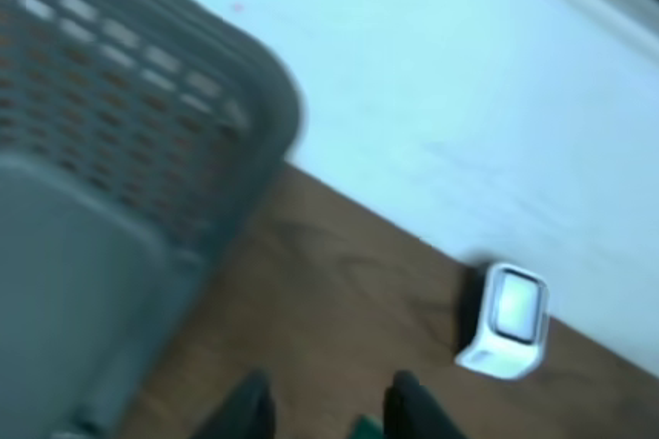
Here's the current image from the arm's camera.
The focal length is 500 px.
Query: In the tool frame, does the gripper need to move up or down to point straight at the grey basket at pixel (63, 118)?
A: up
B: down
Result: B
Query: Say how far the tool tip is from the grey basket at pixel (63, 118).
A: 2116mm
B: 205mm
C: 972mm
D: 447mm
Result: D
